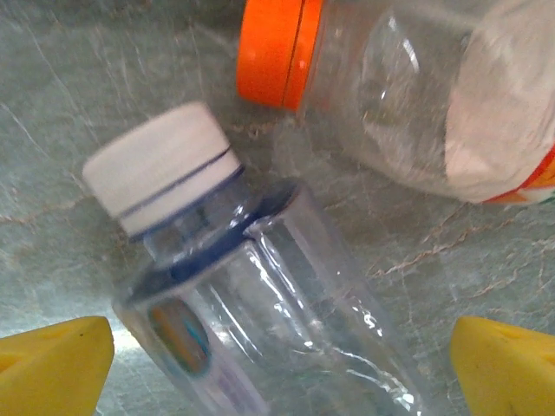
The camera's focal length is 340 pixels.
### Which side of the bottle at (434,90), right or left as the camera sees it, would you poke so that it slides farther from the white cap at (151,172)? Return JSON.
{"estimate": "left"}

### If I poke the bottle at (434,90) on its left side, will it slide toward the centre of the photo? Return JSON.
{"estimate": "no"}

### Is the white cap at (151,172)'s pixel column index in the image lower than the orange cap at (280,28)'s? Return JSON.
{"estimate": "yes"}

